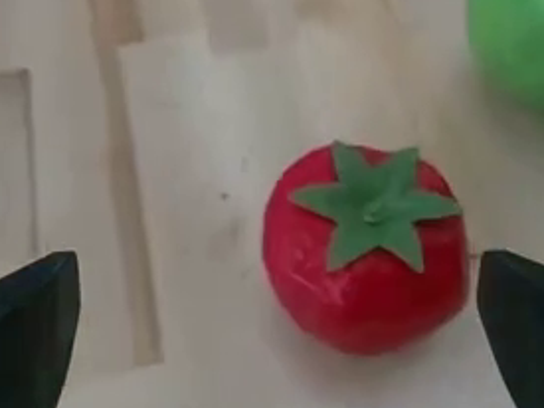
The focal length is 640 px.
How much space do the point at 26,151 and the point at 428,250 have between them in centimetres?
18.0

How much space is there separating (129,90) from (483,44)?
153 mm

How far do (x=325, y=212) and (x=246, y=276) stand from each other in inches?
2.58

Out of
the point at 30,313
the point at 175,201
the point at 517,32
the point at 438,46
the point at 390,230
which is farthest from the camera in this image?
the point at 438,46

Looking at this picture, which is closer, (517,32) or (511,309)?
(511,309)

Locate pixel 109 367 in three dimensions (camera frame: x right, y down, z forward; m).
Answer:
(-0.058, 0.058, 0.228)

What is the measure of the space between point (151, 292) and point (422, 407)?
0.337 ft

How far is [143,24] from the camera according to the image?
30.9cm

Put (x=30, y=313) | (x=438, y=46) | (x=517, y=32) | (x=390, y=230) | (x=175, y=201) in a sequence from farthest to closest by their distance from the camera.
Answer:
(x=438, y=46) → (x=175, y=201) → (x=517, y=32) → (x=390, y=230) → (x=30, y=313)

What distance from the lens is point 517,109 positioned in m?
0.277

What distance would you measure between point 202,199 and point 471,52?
126mm

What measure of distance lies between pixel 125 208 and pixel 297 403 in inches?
3.99

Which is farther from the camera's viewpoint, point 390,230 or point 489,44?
point 489,44

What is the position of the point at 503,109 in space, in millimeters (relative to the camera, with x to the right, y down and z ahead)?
(97, -40, 277)

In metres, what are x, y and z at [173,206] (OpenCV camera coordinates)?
(-0.040, 0.001, 0.259)

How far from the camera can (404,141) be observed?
0.888ft

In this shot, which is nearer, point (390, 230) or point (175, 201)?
point (390, 230)

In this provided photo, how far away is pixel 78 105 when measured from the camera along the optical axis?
0.937 ft

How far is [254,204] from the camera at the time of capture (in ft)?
0.847

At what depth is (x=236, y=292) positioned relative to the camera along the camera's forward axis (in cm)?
24.1

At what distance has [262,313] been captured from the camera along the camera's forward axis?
236mm

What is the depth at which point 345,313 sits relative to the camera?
0.186 meters

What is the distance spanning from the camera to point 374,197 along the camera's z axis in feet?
0.628
